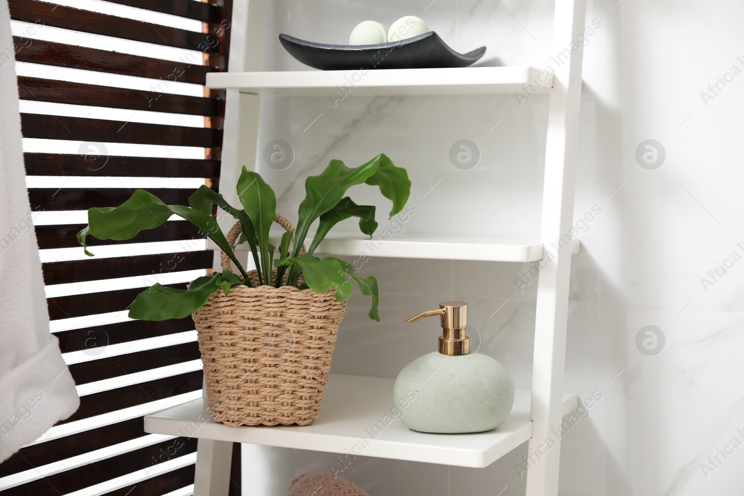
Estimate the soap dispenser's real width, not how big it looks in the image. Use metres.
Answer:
0.13
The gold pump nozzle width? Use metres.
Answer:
0.07
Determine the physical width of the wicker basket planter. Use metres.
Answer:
0.15
